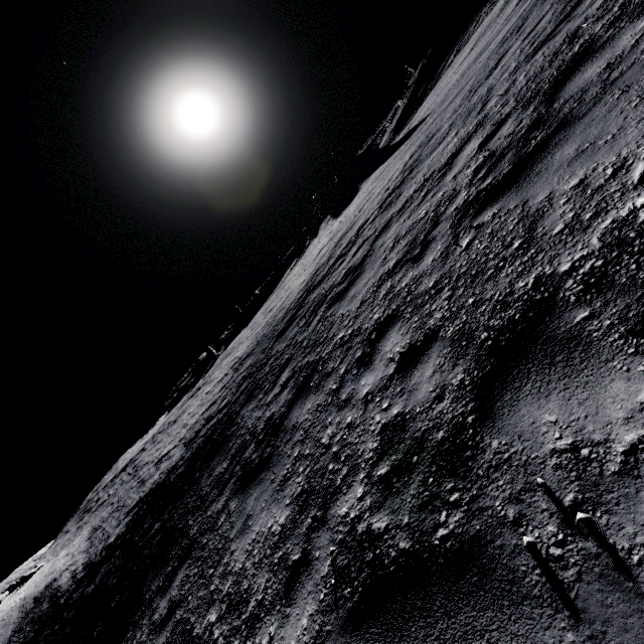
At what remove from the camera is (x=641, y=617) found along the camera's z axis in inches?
44.9

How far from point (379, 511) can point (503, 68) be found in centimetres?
896

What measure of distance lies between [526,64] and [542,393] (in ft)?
21.9

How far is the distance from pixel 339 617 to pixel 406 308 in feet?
10.0

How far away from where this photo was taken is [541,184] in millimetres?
3125

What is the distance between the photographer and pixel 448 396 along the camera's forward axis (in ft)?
8.50

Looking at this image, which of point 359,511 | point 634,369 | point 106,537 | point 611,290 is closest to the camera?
point 634,369

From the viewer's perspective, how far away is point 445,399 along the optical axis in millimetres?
2602

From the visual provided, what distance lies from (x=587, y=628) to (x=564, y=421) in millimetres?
862

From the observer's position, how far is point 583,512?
1446 millimetres

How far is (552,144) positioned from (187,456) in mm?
13122

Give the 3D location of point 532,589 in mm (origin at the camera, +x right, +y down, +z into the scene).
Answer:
(947, 1200, 1446)

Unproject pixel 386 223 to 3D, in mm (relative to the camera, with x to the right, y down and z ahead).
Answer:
(1553, -2348, 7707)

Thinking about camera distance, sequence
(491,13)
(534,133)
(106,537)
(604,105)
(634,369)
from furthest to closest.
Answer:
(491,13), (106,537), (534,133), (604,105), (634,369)

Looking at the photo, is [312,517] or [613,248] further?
[312,517]

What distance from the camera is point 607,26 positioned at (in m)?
3.91

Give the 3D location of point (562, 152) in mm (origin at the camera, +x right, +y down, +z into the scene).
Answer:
(2351, -1654, 3141)

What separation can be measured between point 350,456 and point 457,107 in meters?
9.98

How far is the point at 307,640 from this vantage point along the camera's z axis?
7.94 feet

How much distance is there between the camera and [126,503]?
16.0m

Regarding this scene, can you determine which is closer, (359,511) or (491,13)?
(359,511)

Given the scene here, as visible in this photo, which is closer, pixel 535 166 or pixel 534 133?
pixel 535 166

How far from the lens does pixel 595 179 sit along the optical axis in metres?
2.54
